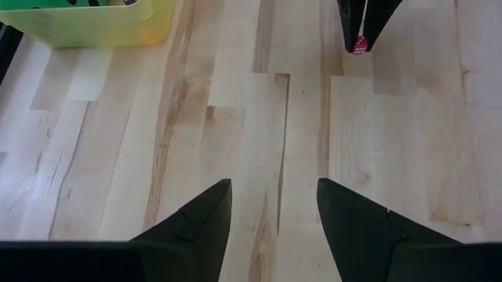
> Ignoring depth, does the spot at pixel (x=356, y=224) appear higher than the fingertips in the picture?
no
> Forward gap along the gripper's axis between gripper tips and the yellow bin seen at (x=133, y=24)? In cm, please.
approx. 20.3 centimeters
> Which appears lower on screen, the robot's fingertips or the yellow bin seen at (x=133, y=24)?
the robot's fingertips
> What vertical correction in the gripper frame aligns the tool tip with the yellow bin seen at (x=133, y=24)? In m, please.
up 0.083 meters
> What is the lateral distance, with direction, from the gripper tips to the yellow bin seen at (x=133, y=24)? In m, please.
left 0.140 meters
